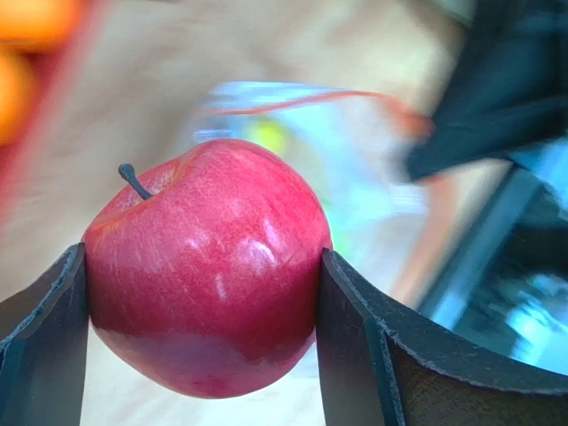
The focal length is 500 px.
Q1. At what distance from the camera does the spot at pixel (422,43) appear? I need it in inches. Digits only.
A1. 24.4

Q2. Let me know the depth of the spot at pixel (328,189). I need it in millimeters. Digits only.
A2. 527

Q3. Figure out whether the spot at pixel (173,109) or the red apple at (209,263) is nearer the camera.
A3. red apple at (209,263)

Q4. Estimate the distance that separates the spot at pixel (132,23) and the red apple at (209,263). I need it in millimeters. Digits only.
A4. 389

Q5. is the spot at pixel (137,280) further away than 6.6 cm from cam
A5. yes

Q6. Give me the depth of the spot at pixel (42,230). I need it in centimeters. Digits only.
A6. 38.1

